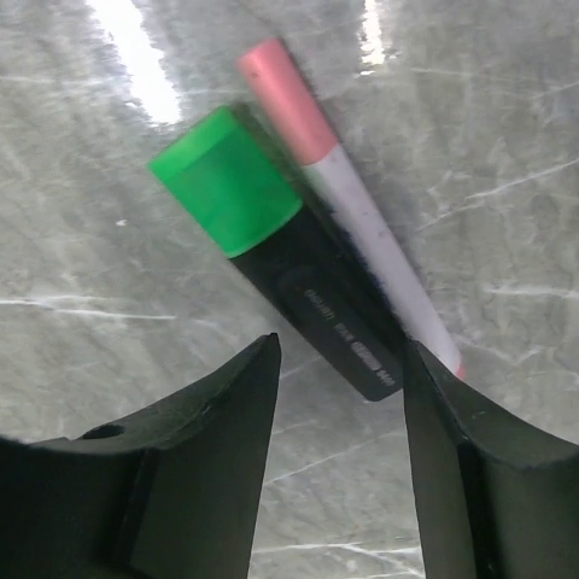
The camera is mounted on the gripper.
To grasp the green cap located at <215, 169>, the gripper must open about 32 millimetres.
The camera sees the green cap located at <215, 169> at a depth of 118 millimetres.
